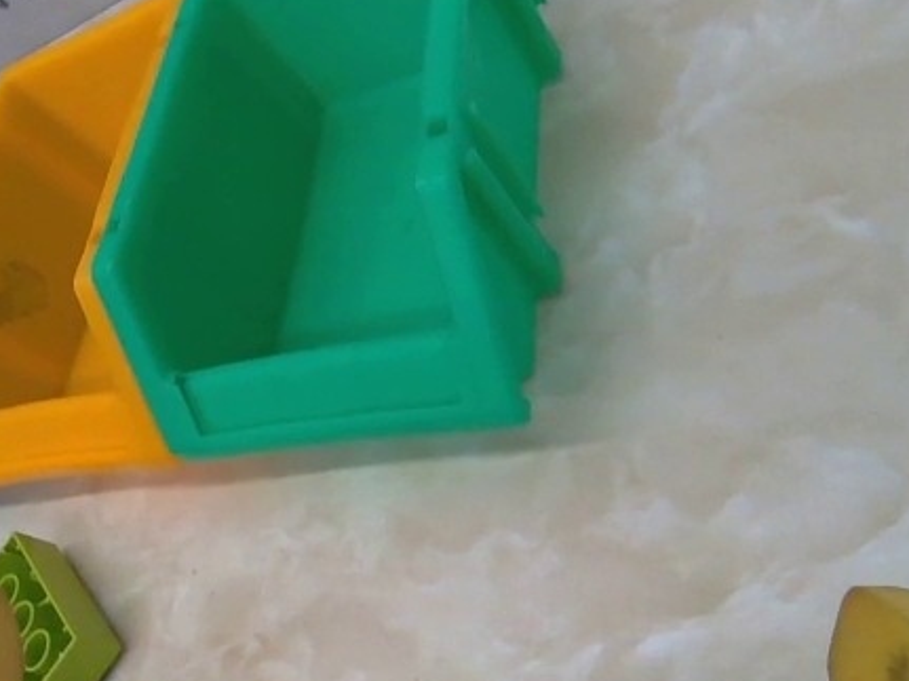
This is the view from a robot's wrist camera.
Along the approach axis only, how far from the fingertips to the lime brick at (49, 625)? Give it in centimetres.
13.7 cm
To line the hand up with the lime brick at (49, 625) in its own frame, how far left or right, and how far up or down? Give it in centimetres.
12.6 cm left, then 14.2 cm down
